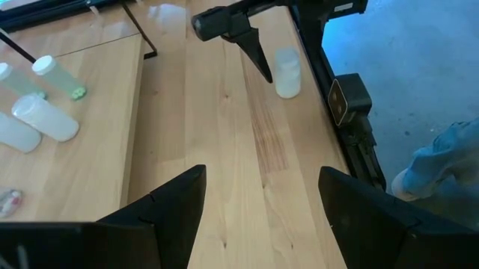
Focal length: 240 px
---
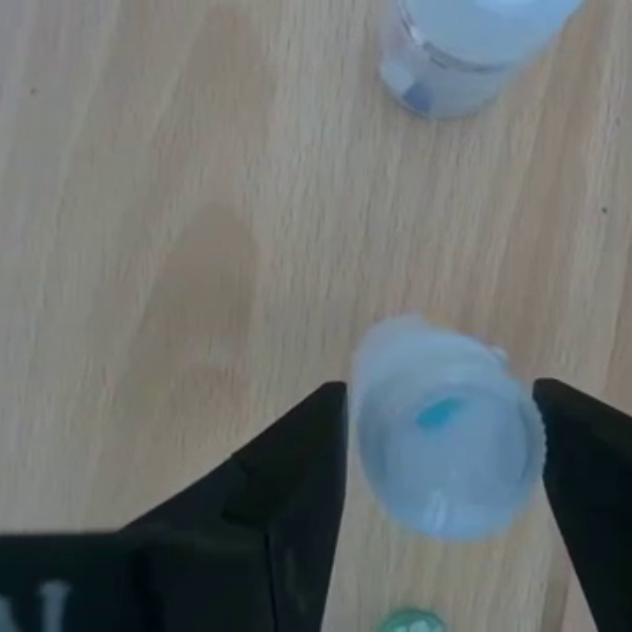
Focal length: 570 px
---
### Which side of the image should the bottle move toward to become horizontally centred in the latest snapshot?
Left

